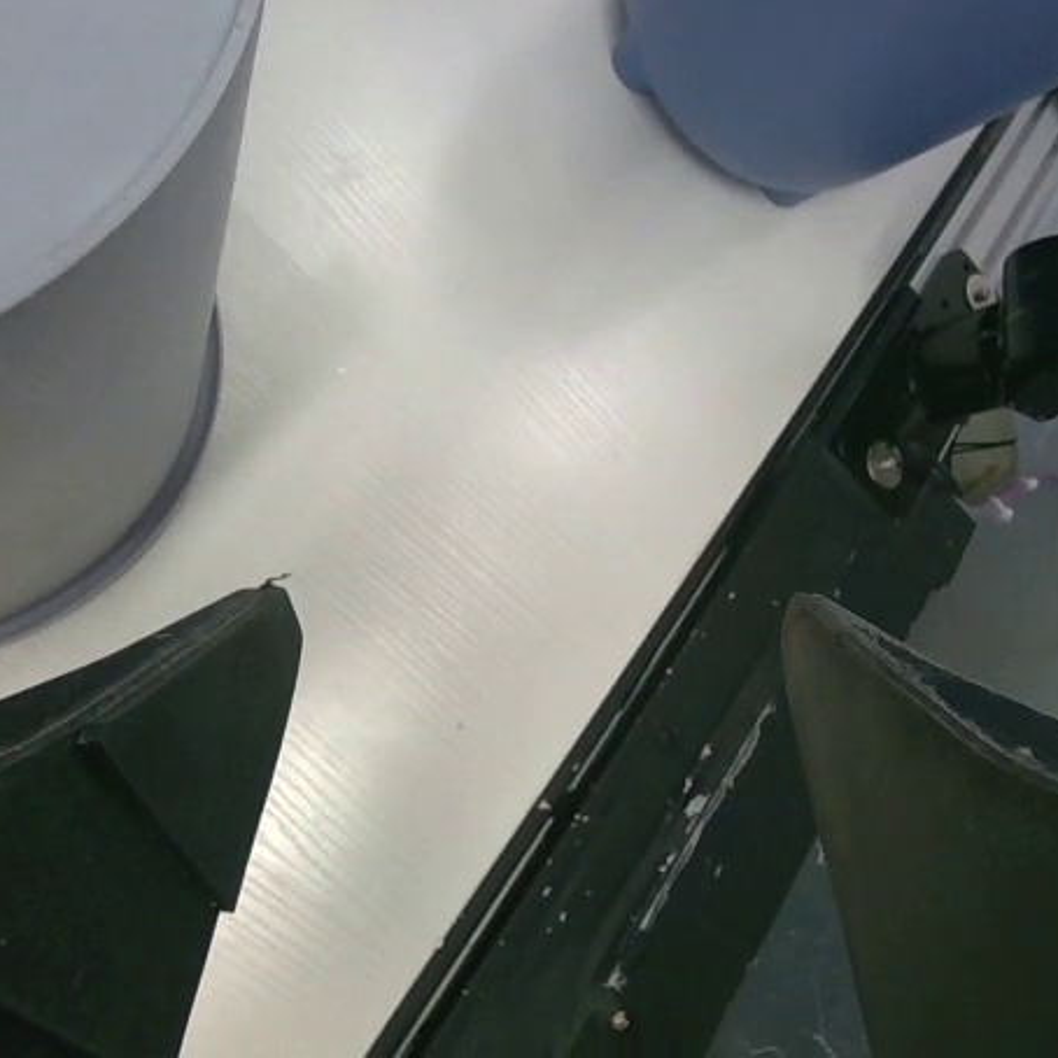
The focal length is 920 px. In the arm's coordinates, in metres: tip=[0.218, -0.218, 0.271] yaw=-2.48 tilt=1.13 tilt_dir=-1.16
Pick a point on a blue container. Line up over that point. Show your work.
Blue container: at (814, 61)
Spot straight below the gripper: (258, 641)
Offset right in the image ≈ 0.215 m
Offset up in the image ≈ 0.273 m
Image right, in the arm's axes = (cos(yaw), sin(yaw)) = (cos(-2.48), sin(-2.48)) = (-0.789, -0.614)
Image up, in the arm's axes = (-sin(yaw), cos(yaw)) = (0.614, -0.789)
Move = offset right × image right + offset up × image up = 0.215 × (-0.789, -0.614) + 0.273 × (0.614, -0.789) = (-0.002, -0.347) m
Goal = tip + move = (0.218, -0.218) + (-0.002, -0.347) = (0.216, -0.565) m
Distance to move = √((-0.002)² + (-0.347)²) = 0.347 m
Already lined up (within 0.02 m)? 0.347 ≥ 0.02, so no
